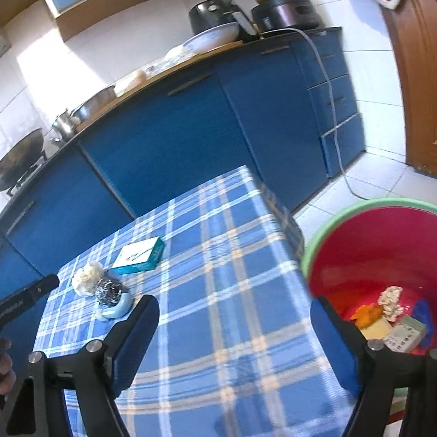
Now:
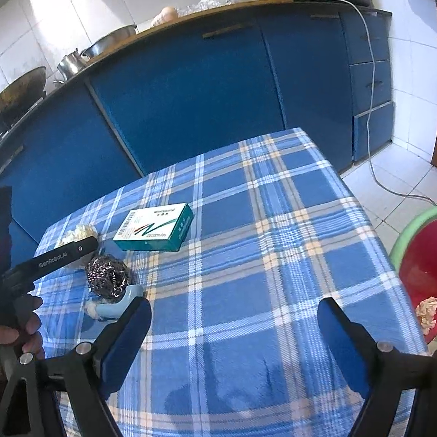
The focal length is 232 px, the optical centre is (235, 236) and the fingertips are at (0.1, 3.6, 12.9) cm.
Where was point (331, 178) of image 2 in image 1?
[257, 203]
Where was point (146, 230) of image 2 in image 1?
[133, 257]
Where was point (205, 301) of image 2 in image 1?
[169, 297]
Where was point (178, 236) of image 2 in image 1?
[154, 259]
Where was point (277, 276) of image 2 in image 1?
[212, 275]
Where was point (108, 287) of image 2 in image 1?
[109, 297]
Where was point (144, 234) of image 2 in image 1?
[132, 261]
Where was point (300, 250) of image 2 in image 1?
[228, 256]
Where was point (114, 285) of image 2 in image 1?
[113, 295]
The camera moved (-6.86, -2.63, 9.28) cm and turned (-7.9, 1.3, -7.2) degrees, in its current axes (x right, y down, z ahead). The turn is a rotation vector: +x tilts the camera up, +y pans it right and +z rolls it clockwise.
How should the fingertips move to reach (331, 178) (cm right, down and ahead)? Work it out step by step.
In image 1: (257, 203)
Lens distortion: too large to triangulate
Depth by eye ≈ 22.2 cm
Right of the camera ≈ 10.0 cm
Down from the camera ≈ -6.0 cm
From the fingertips = (right, down, depth) - fingertips = (10.0, -6.0, 22.2) - (0.1, 3.6, 12.9) = (9.9, -9.6, 9.3) cm
If I closed now, would that point be between the fingertips? no
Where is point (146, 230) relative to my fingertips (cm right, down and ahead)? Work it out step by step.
In image 1: (133, 257)
Lens distortion: too large to triangulate
Depth by eye ≈ 22.9 cm
Right of the camera ≈ -9.4 cm
Down from the camera ≈ -0.7 cm
From the fingertips = (right, down, depth) - fingertips = (-9.4, -0.7, 22.9) - (0.1, 3.6, 12.9) = (-9.5, -4.3, 10.0) cm
If I closed now, would that point be between the fingertips? no
